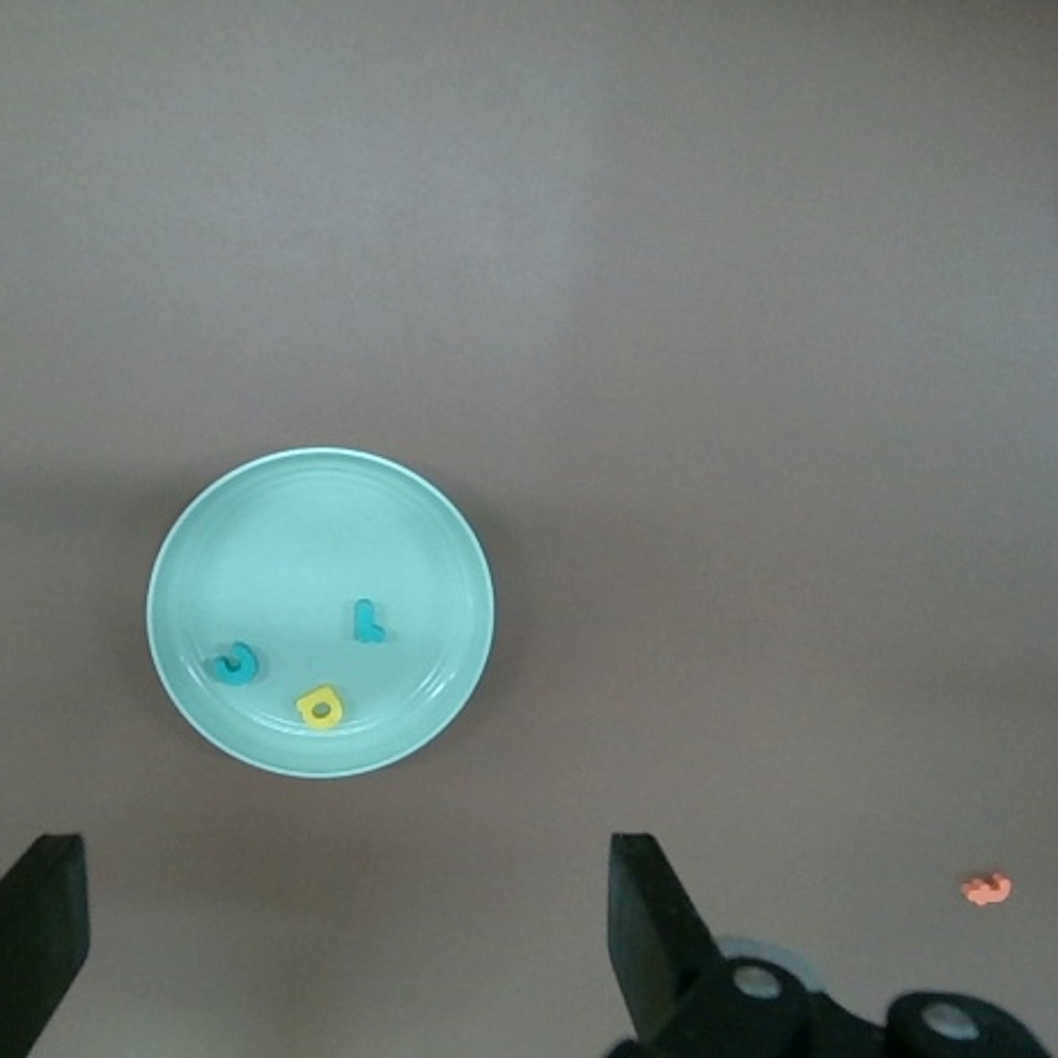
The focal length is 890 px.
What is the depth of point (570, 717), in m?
0.565
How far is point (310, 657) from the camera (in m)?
0.538
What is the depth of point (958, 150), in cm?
51.4
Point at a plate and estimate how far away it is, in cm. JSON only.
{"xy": [320, 586], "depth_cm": 53.0}
